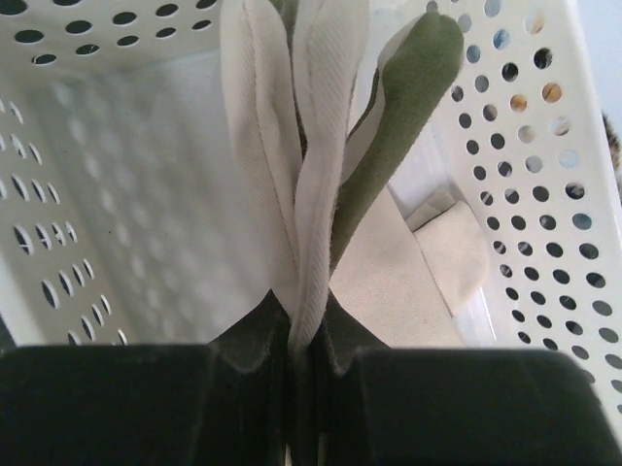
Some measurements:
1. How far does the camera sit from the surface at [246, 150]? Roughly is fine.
The surface at [246, 150] lies at roughly 9 cm from the camera.
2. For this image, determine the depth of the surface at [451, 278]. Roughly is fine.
The z-distance from the camera to the surface at [451, 278] is 22 cm.
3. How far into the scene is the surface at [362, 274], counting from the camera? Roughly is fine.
As far as I can tell, the surface at [362, 274] is 20 cm from the camera.
